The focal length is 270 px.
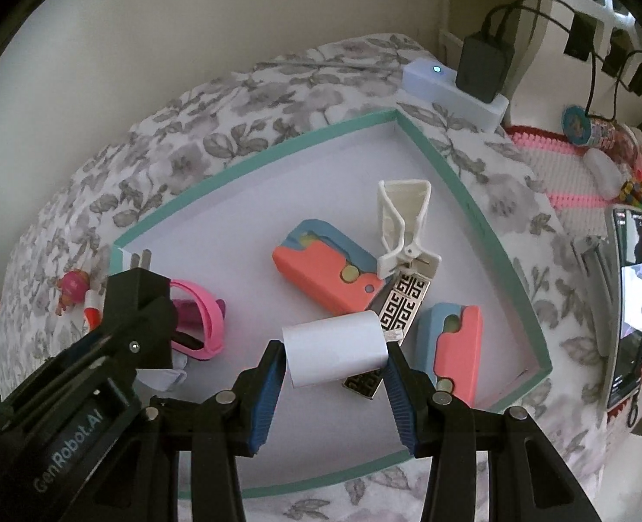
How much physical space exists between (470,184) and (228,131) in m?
0.239

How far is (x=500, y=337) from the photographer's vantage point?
0.464ft

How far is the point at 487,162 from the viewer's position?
0.634 feet

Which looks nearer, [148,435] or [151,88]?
[148,435]

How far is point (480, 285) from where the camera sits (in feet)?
0.514

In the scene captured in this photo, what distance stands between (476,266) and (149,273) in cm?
20.0

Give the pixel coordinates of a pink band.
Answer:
(200, 318)

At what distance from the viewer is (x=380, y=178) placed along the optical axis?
7.82 inches

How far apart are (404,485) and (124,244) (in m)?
0.304

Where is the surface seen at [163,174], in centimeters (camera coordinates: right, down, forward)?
(-17.8, -9.9, 25.2)

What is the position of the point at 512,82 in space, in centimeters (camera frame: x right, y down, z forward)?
(19.4, -19.1, 17.5)

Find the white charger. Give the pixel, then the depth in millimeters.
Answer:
[334,347], 95 millimeters

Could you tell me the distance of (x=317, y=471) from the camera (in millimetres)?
132

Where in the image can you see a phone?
[630,314]

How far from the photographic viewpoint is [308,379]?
93mm

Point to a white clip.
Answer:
[401, 228]

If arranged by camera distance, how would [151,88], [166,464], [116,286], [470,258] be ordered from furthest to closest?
[151,88] > [470,258] > [116,286] > [166,464]

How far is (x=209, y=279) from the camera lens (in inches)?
7.62

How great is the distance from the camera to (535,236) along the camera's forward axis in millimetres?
162

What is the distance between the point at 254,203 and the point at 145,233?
11.0 cm

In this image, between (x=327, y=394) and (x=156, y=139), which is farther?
(x=156, y=139)
